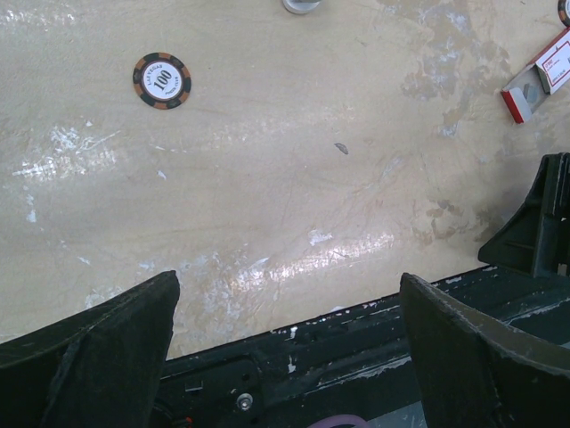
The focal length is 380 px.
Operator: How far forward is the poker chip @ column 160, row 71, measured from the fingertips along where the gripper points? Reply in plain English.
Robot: 7.2 in from the fingertips.
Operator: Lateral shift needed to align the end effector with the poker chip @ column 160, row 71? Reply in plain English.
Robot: Something like 3.9 in to the left.
